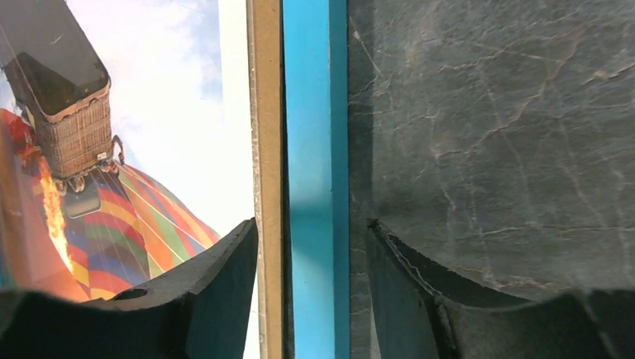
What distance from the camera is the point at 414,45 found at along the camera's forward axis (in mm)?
143

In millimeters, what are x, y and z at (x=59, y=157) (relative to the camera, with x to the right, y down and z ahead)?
(-180, -16, 246)

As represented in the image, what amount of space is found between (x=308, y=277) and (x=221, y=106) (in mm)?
96

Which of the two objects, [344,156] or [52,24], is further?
[52,24]

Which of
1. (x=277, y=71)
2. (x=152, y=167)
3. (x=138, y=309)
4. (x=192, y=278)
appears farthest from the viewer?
(x=152, y=167)

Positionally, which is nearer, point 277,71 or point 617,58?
point 617,58

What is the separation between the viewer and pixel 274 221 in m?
0.175

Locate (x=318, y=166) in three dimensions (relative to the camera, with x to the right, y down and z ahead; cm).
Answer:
(0.1, -0.5, 14.4)

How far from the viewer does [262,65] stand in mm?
163

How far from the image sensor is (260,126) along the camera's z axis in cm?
16.6

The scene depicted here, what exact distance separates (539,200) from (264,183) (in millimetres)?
114

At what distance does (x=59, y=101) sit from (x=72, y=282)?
13.2 centimetres

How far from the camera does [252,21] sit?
0.164m

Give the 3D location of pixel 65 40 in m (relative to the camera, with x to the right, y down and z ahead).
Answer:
(-0.160, -0.088, 0.226)

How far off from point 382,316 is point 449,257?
0.051m

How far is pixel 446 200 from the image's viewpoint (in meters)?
0.145

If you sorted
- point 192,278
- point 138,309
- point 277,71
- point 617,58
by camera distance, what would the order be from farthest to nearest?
point 277,71
point 617,58
point 192,278
point 138,309

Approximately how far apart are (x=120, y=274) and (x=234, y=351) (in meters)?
0.169

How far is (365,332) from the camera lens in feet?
0.552

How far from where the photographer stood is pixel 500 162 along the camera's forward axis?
135 millimetres

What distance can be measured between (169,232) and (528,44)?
0.654 ft

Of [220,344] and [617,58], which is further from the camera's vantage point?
[617,58]

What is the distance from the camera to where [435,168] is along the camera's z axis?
146 millimetres
